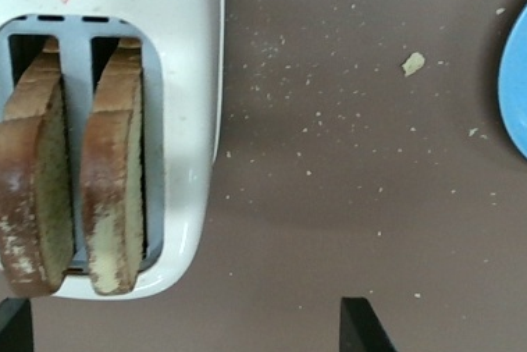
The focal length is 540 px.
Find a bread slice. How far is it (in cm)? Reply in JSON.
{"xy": [113, 132], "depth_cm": 22.6}
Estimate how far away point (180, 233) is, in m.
0.30
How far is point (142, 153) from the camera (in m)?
0.29
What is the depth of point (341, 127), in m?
0.45
